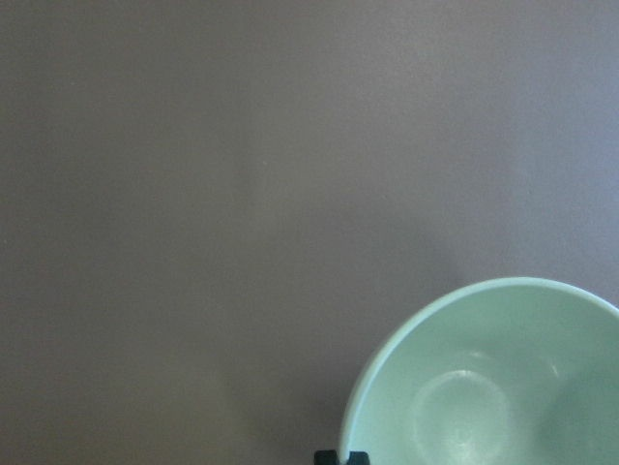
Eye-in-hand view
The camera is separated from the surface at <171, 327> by 22 cm.
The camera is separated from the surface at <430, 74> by 26 cm.
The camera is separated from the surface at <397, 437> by 20 cm.
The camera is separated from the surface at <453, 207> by 26 cm.
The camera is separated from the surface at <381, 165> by 25 cm.
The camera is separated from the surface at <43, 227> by 22 cm.
